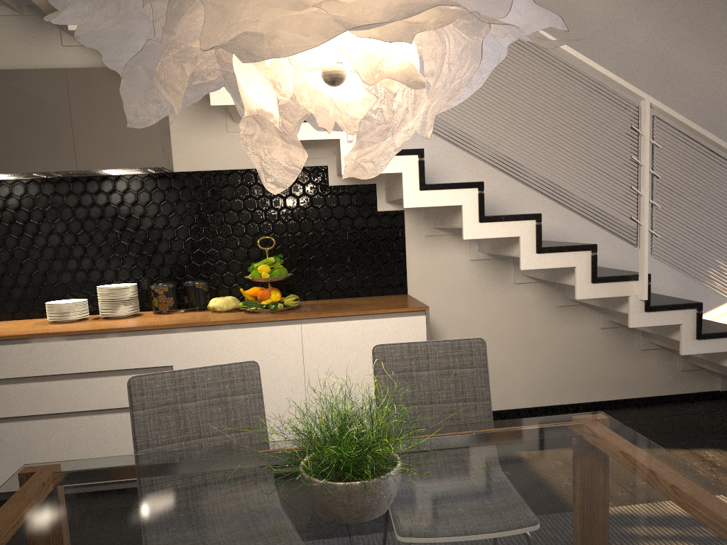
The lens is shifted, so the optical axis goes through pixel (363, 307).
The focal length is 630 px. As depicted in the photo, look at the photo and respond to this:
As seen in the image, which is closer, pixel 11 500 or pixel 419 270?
pixel 11 500

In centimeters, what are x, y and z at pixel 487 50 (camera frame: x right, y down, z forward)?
(29, -61, 148)

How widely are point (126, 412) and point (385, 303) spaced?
1536 millimetres

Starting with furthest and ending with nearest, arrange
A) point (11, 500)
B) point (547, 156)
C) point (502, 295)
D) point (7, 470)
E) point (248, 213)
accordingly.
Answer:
point (502, 295) → point (248, 213) → point (7, 470) → point (547, 156) → point (11, 500)

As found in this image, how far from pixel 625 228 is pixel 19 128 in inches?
125

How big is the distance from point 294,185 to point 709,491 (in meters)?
2.93

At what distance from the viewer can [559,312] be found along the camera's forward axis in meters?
4.18

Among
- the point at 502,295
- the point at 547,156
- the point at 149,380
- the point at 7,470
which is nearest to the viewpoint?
the point at 149,380

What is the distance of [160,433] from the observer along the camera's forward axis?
6.64 feet

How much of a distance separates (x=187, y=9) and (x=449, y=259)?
3.03m

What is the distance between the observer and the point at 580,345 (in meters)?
4.23

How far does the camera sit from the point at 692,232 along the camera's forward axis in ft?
10.5

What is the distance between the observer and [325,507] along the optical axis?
1.37 m

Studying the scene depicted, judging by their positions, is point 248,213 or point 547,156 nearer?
point 547,156

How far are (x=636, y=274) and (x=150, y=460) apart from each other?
255cm

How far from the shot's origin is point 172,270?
3.82 m

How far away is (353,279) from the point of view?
396cm

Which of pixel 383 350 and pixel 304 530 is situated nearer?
pixel 304 530

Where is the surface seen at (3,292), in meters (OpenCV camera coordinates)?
(-2.13, -0.09, 3.71)

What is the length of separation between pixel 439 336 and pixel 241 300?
1.29 meters

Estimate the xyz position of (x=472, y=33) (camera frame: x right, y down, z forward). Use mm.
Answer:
(202, -507, 1165)

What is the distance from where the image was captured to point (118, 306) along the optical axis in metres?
3.55

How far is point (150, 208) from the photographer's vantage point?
376 cm
